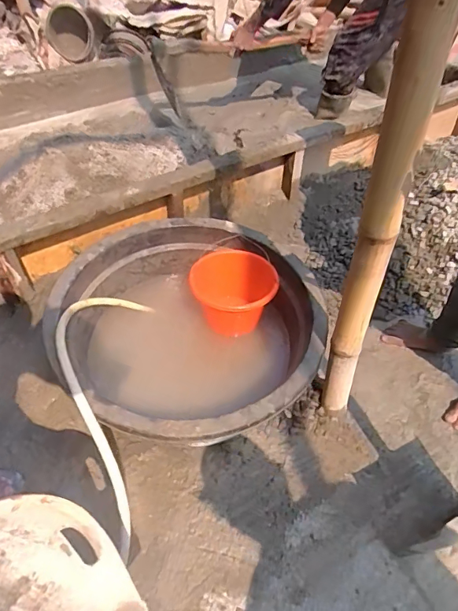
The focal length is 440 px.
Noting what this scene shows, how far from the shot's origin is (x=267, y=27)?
2.333m

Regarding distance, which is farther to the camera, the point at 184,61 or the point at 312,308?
the point at 184,61

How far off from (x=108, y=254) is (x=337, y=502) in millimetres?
869

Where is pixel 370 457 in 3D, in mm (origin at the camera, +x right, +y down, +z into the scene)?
(364, 392, 1139)

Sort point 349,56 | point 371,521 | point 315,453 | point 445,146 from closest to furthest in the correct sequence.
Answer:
point 371,521 < point 315,453 < point 349,56 < point 445,146

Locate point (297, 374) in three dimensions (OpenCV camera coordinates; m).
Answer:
(0.154, 0.156, 0.999)

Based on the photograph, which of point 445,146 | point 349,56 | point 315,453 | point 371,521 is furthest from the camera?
point 445,146

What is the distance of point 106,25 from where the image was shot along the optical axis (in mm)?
2212

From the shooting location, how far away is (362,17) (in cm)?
153.9

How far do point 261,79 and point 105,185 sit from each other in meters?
1.152

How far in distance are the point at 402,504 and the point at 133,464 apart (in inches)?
26.17

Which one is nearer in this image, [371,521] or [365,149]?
[371,521]

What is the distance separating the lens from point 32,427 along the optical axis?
1.155m

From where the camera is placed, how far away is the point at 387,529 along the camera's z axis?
102.5 centimetres

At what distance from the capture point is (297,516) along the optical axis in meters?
1.043

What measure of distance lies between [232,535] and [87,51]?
2361mm

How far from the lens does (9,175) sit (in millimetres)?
1440

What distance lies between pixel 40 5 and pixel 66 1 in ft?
0.539

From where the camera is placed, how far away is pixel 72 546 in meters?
0.643

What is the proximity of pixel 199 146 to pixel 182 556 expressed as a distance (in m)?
1.281

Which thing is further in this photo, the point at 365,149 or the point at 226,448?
the point at 365,149

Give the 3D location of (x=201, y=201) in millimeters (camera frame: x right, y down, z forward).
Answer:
(-95, -360, 1541)

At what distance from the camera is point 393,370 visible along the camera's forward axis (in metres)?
1.313
